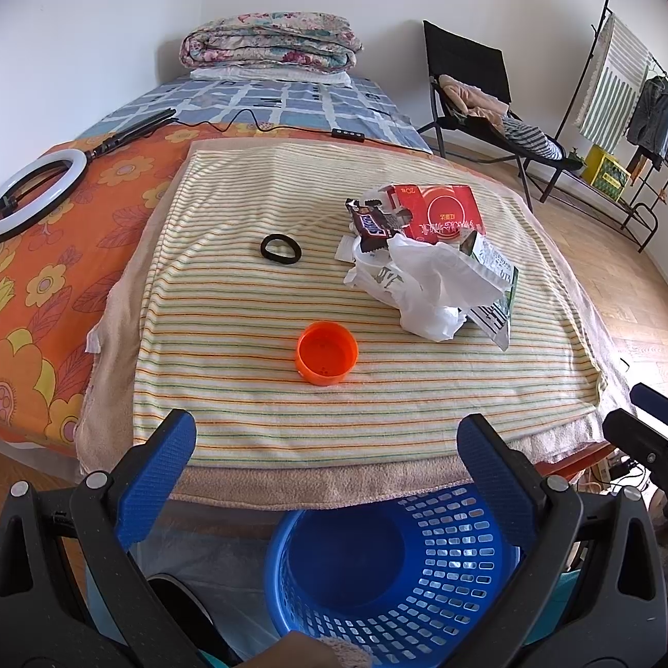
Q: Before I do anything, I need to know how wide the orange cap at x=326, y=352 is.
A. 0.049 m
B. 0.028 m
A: A
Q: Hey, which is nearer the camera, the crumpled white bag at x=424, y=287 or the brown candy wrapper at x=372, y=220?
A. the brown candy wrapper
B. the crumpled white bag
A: B
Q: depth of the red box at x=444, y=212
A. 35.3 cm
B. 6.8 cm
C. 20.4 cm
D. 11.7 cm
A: A
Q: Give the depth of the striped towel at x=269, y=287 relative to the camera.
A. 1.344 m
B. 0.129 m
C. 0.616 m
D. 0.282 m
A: D
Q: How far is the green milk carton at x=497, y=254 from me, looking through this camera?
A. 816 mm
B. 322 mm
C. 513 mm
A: B
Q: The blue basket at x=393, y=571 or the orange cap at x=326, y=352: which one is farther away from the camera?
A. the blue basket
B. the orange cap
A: A
